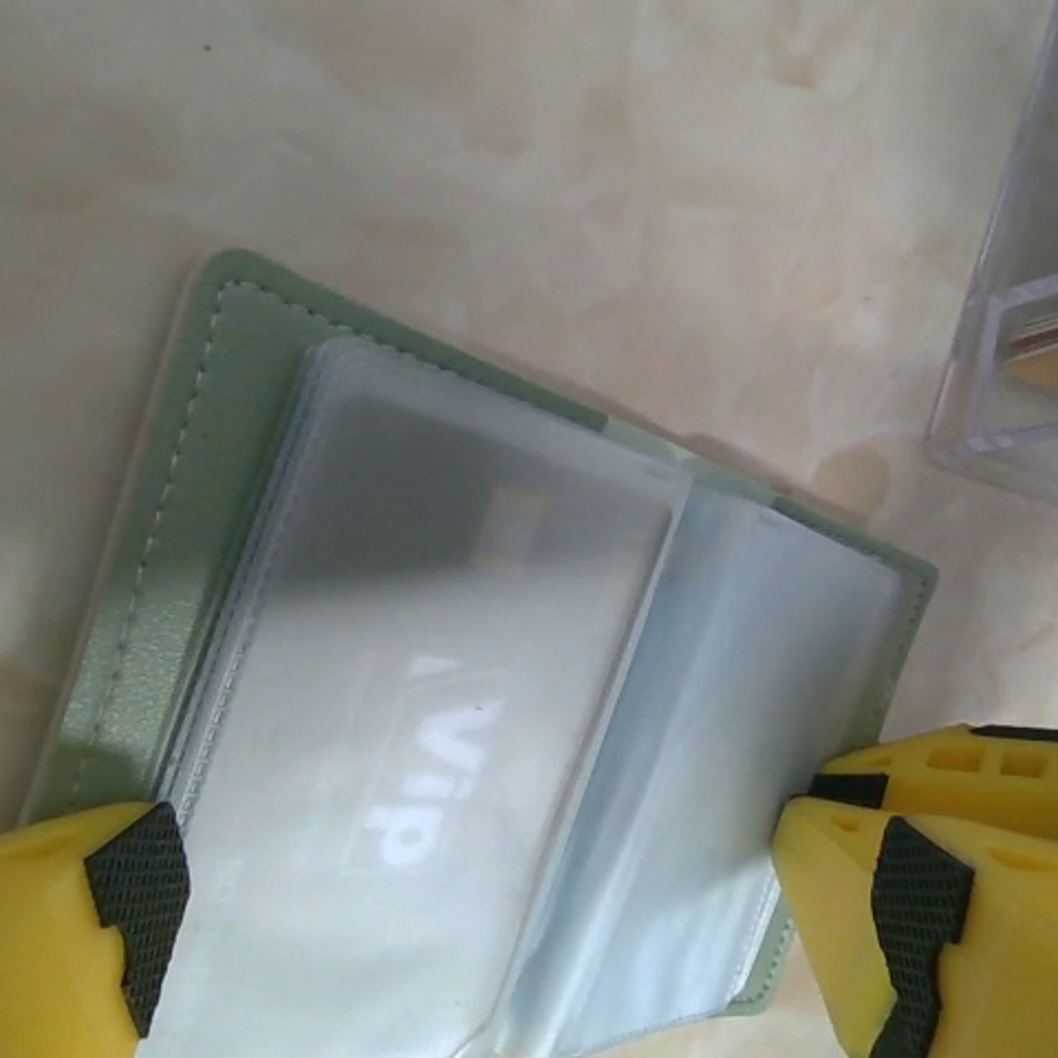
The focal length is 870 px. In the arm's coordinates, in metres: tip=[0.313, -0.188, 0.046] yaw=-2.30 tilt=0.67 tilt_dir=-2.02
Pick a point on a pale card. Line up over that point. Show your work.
Pale card: at (417, 772)
Going straight down, the gripper lands at: (415, 757)
Gap right in the image ≈ 0.000 m
Gap up in the image ≈ -0.003 m
Image right, in the arm's axes = (cos(yaw), sin(yaw)) = (cos(-2.30), sin(-2.30)) = (-0.666, -0.746)
Image up, in the arm's axes = (-sin(yaw), cos(yaw)) = (0.746, -0.666)
Move = gap right × image right + gap up × image up = 0.000 × (-0.666, -0.746) + (-0.003) × (0.746, -0.666) = (-0.002, 0.002) m
Goal = tip + move = (0.313, -0.188) + (-0.002, 0.002) = (0.311, -0.186) m
Length of the move = √((-0.002)² + 0.002²) = 0.003 m
Lined up to begin with (within 0.02 m)? 0.003 < 0.02, so yes
